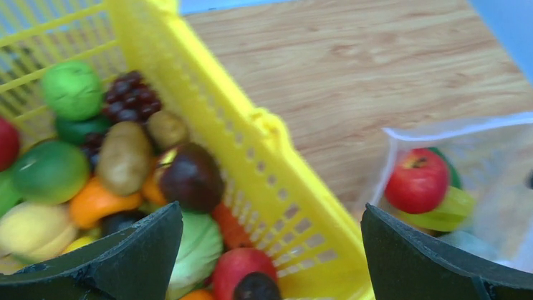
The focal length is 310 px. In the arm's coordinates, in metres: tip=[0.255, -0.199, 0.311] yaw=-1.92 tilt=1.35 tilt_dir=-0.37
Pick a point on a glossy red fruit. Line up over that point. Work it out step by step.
Glossy red fruit: at (243, 261)
Spot straight below the gripper: (255, 271)
Offset right in the picture ~ -0.014 m
Offset up in the picture ~ 0.015 m
Picture right, in the arm's axes = (cos(yaw), sin(yaw)) = (cos(-1.92), sin(-1.92)) = (-0.342, -0.940)
Picture up, in the arm's axes = (-sin(yaw), cos(yaw)) = (0.940, -0.342)
Move = offset right * picture right + offset up * picture up = -0.014 * (-0.342, -0.940) + 0.015 * (0.940, -0.342) = (0.019, 0.008) m
Target = tip + move = (0.255, -0.199) + (0.019, 0.008) = (0.274, -0.191) m
Distance to move = sqrt(0.019**2 + 0.008**2) = 0.021 m
Lined up to begin with (within 0.02 m)? 0.021 >= 0.02, so no
